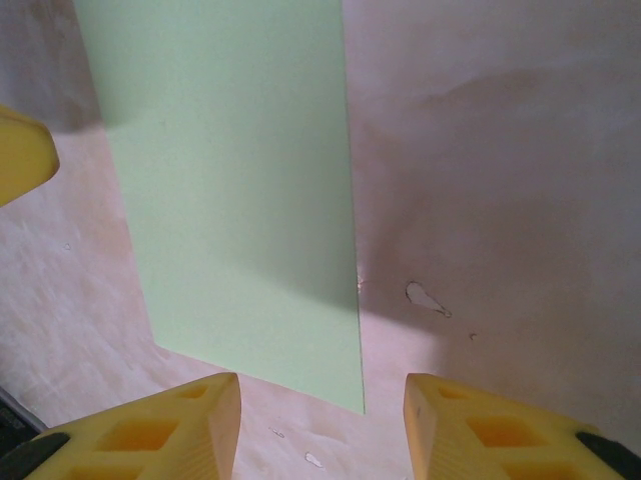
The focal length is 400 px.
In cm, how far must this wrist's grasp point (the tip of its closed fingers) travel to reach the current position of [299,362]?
3.3

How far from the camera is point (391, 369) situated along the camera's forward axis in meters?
0.11

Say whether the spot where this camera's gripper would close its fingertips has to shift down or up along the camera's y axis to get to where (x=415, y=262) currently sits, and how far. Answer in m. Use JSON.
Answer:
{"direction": "up", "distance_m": 0.031}

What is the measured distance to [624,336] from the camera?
0.07m

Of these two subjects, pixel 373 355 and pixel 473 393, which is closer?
pixel 473 393

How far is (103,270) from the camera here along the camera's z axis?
17.9cm

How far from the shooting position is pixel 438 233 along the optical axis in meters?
0.09

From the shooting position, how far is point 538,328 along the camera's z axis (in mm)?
82

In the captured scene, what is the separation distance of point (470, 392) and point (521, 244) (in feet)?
0.10

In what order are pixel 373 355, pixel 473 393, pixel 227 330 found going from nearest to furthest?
pixel 473 393, pixel 373 355, pixel 227 330

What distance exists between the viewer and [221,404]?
79 millimetres

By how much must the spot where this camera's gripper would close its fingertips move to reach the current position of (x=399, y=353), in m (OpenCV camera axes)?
(0.020, -0.007, 0.010)

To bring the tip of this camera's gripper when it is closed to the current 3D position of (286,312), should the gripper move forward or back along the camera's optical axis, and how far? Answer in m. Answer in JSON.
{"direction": "forward", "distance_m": 0.028}

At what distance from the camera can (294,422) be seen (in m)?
0.14

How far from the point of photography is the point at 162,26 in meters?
0.11

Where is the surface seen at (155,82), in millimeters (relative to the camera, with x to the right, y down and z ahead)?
(-52, -51, 122)

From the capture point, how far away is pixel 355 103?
8.9cm

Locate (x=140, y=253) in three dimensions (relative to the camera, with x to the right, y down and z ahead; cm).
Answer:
(-7.2, 0.4, 15.8)

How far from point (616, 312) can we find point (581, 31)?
50 millimetres

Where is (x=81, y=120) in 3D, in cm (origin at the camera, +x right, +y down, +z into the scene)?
(-9.3, -4.8, 15.2)

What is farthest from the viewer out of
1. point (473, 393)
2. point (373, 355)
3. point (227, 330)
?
point (227, 330)

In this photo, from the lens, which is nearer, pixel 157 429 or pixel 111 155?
pixel 157 429

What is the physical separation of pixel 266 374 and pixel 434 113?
0.10m

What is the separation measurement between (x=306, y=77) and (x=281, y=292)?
0.201 feet

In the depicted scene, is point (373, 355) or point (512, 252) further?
point (373, 355)

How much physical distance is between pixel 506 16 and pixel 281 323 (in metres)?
0.10

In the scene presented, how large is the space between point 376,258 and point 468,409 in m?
0.04
